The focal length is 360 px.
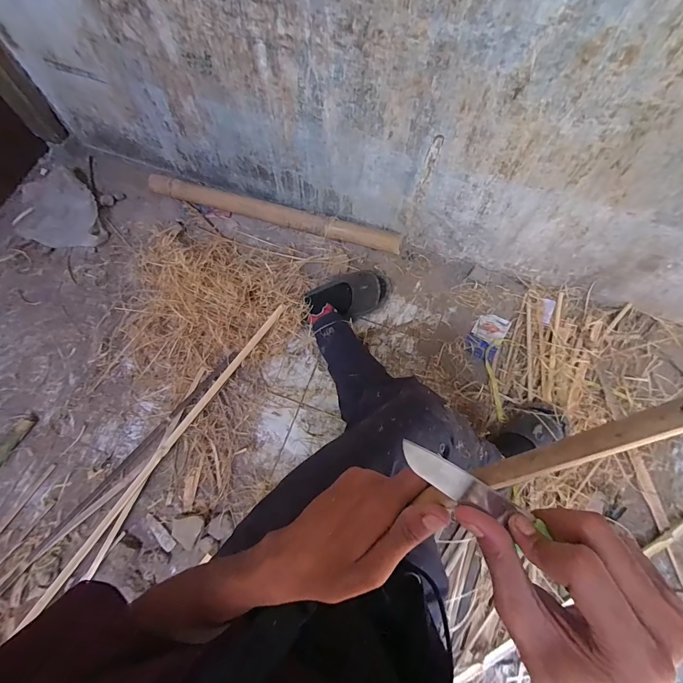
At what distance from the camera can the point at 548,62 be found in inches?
24.55

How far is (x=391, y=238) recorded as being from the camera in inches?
46.61

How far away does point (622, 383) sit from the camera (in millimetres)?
1012

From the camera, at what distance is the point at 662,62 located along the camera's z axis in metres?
0.573

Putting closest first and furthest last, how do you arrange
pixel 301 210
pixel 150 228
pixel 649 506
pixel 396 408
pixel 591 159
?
pixel 396 408, pixel 591 159, pixel 649 506, pixel 150 228, pixel 301 210

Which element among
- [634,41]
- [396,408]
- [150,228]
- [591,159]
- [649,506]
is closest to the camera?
[396,408]

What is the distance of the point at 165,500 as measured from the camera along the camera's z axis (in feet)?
3.057

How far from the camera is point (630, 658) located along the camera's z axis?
0.164m

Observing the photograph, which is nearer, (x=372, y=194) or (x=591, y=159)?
(x=591, y=159)

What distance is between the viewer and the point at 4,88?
1.161 meters

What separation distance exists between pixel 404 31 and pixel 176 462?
1.092m

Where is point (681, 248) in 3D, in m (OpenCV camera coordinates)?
(0.821, -0.225, 0.864)

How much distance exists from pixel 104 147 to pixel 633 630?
180.0cm

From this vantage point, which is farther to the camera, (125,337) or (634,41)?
(125,337)

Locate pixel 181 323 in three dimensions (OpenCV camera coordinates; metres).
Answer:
(-0.449, -0.052, 1.001)

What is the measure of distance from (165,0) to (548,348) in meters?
1.257

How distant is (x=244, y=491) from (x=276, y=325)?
455 mm

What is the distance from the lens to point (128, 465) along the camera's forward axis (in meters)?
0.948

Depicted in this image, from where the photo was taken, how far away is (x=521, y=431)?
2.900 ft

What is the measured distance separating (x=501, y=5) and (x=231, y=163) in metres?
0.867

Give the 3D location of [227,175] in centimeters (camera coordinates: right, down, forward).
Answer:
(-39.4, -57.4, 123.5)

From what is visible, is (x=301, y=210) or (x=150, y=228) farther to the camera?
(x=301, y=210)

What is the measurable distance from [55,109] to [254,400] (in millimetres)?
1278
